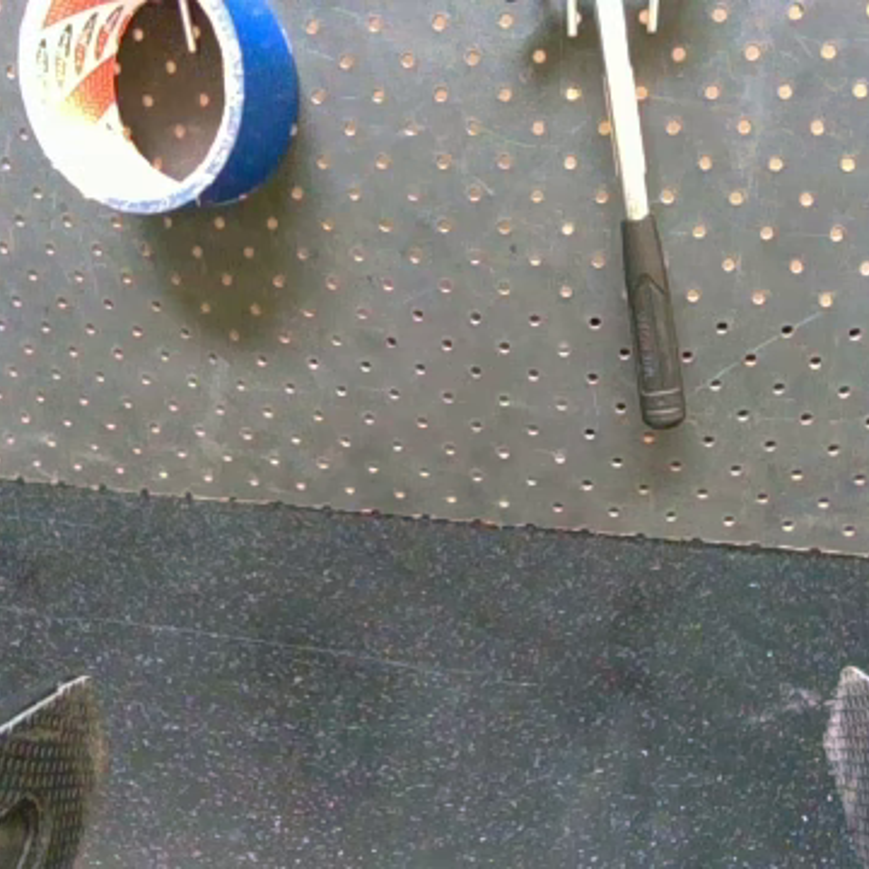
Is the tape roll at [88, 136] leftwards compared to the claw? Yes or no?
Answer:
Yes
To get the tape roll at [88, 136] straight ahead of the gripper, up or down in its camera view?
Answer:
Up
